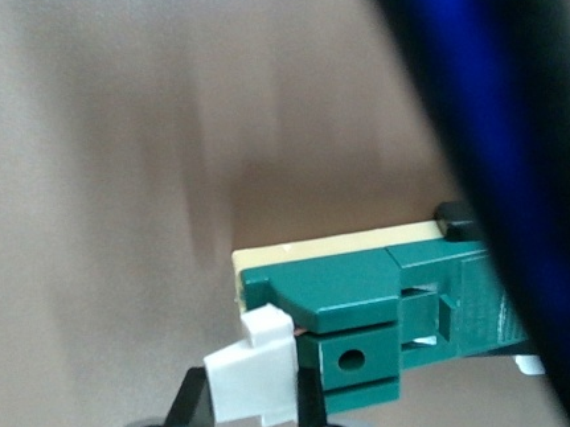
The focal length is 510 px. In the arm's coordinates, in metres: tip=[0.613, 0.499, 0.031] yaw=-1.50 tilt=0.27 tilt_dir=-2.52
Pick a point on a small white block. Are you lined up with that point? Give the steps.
Small white block: pixel (251, 368)
Spot straight below the gripper: (252, 401)
Offset right in the image ≈ -0.001 m
Offset up in the image ≈ 0.020 m
Image right, in the arm's axes = (cos(yaw), sin(yaw)) = (cos(-1.50), sin(-1.50)) = (0.071, -0.997)
Image up, in the arm's axes = (-sin(yaw), cos(yaw)) = (0.997, 0.071)
Move = offset right × image right + offset up × image up = -0.001 × (0.071, -0.997) + 0.020 × (0.997, 0.071) = (0.020, 0.002) m
Goal = tip + move = (0.613, 0.499) + (0.020, 0.002) = (0.633, 0.501) m
Distance to move = √(0.020² + 0.002²) = 0.02010 m
Lined up (within 0.02 m)? 0.02010 ≥ 0.02, so no
